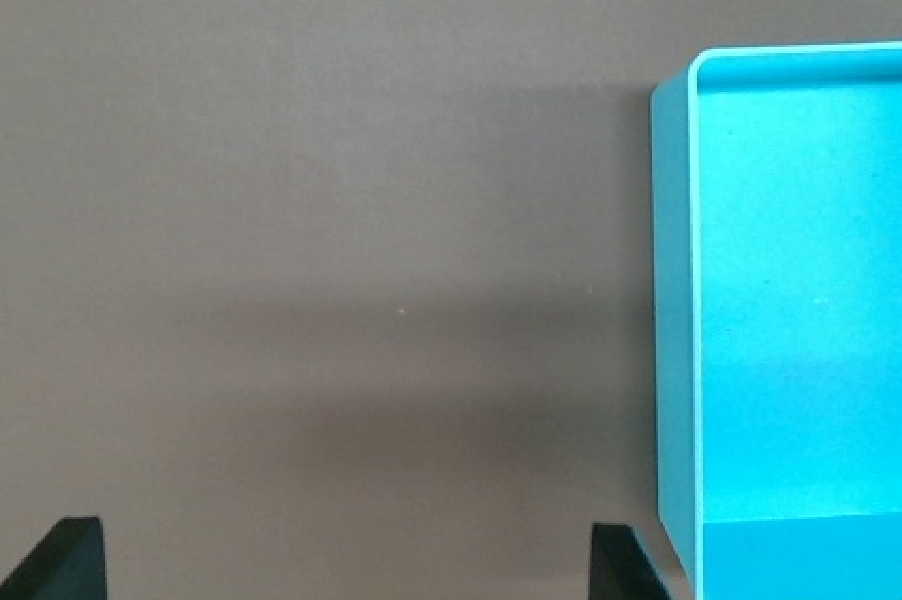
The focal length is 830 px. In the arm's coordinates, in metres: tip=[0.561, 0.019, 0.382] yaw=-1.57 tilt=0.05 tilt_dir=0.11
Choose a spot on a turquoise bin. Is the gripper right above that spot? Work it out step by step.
Turquoise bin: at (672, 351)
Going straight down, the gripper lands at: (390, 294)
Error right in the image ≈ 0.171 m
Error up in the image ≈ -0.031 m
Image right, in the arm's axes = (cos(yaw), sin(yaw)) = (cos(-1.57), sin(-1.57)) = (0.001, -1.000)
Image up, in the arm's axes = (-sin(yaw), cos(yaw)) = (1.000, 0.001)
Move = error right × image right + error up × image up = 0.171 × (0.001, -1.000) + (-0.031) × (1.000, 0.001) = (-0.031, -0.171) m
Target = tip + move = (0.561, 0.019) + (-0.031, -0.171) = (0.530, -0.152) m
Length of the move = √((-0.031)² + (-0.171)²) = 0.174 m
Lined up (within 0.02 m)? 0.174 ≥ 0.02, so no
